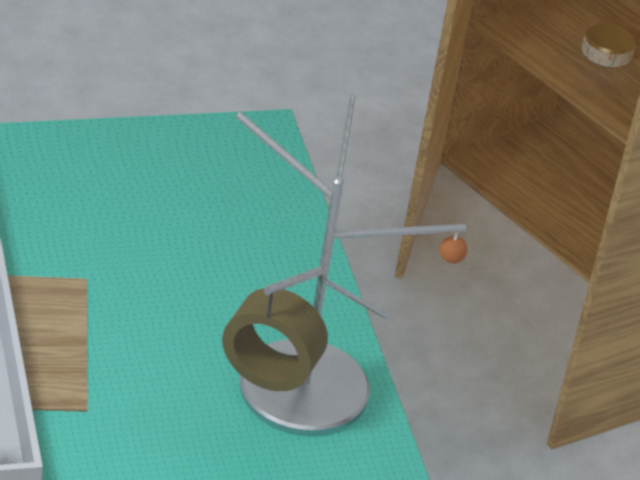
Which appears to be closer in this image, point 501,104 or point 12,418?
point 12,418

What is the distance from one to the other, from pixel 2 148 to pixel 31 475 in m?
0.617

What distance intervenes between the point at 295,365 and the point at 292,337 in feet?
0.223

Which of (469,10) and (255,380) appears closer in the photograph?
(255,380)

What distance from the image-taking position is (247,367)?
7.914 feet

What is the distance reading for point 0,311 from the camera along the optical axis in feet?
8.209

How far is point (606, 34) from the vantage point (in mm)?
3694

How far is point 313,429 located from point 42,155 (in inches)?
22.01

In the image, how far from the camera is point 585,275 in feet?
12.239

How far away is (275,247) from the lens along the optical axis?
105.94 inches

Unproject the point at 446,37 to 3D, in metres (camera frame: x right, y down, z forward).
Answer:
(0.190, -0.303, 3.366)

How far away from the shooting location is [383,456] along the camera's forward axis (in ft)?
8.022

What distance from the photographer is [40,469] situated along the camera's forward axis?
2.270 m

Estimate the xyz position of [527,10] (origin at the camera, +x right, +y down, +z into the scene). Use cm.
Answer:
(34.9, -38.7, 378.3)

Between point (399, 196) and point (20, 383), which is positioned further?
point (399, 196)

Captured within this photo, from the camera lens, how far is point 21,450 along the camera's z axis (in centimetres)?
237.7

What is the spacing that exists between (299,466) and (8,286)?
14.84 inches
